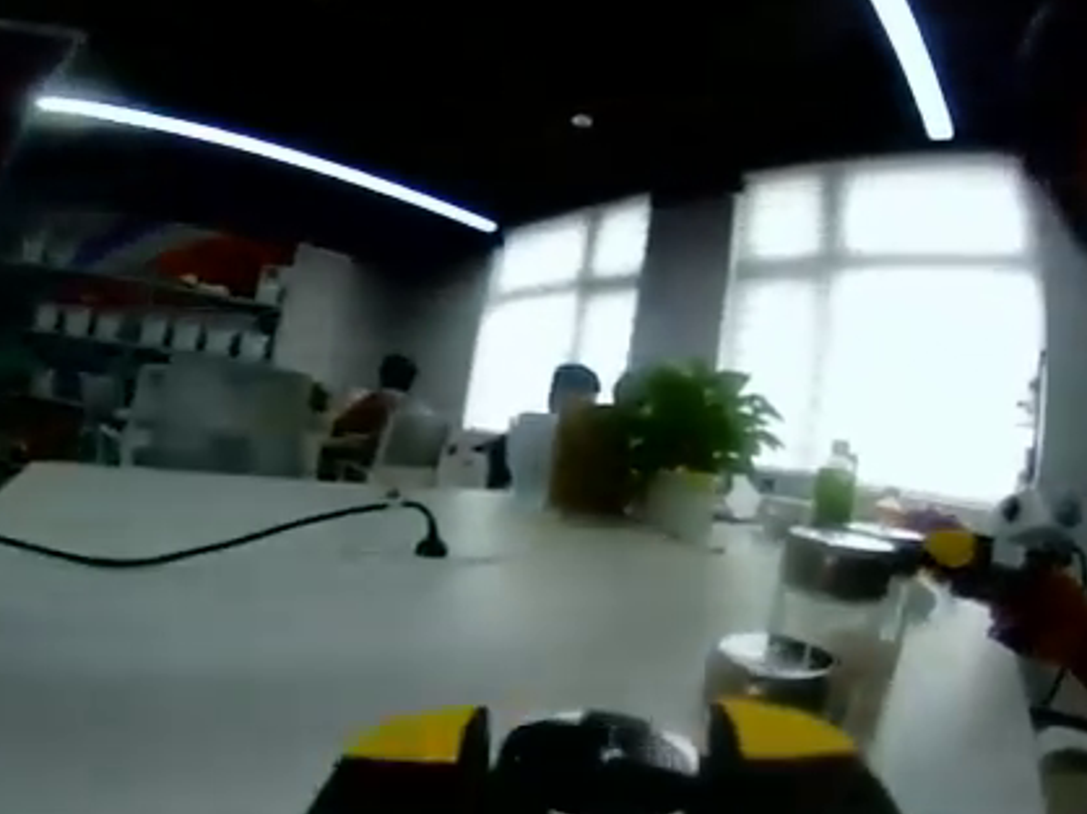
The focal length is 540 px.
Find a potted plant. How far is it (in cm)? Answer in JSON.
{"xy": [695, 422], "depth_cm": 109.7}
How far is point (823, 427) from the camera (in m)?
2.556
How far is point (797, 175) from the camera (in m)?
2.672
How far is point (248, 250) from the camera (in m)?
4.008
